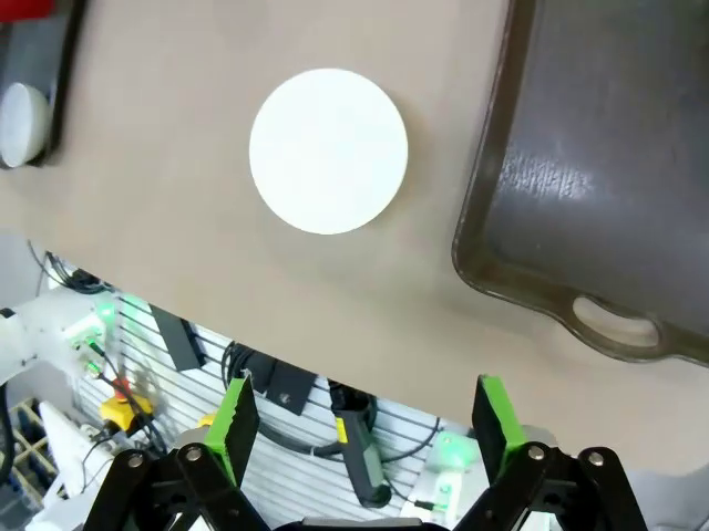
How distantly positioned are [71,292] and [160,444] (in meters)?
0.34

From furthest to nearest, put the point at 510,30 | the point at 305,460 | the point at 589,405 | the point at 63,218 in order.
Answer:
the point at 305,460 → the point at 63,218 → the point at 589,405 → the point at 510,30

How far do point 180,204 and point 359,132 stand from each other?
212 mm

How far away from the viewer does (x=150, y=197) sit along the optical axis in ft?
1.23

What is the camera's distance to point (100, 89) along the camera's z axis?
0.36 metres

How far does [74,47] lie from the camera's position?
35.7cm

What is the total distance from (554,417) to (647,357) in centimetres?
10.3

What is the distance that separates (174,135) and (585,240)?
37.2cm

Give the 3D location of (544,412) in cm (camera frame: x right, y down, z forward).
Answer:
(16.1, 12.0, 31.2)

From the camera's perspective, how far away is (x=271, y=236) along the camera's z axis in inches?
13.53

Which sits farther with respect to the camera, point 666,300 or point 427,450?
point 427,450

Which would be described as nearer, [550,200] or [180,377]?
[550,200]

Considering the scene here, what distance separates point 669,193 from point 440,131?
18.2 cm

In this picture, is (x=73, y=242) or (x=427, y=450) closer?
(x=73, y=242)

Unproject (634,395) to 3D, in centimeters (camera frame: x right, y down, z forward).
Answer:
(23.8, 10.6, 28.2)

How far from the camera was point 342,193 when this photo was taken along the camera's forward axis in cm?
26.3

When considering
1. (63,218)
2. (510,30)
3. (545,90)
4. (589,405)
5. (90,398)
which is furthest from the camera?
(90,398)

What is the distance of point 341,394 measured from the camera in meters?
0.50

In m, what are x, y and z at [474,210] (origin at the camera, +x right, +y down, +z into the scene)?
(0.080, -0.044, 0.271)

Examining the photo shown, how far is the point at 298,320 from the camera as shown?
1.181ft

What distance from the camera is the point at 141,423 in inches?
25.80

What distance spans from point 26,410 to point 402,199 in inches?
134.53

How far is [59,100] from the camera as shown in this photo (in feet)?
1.22
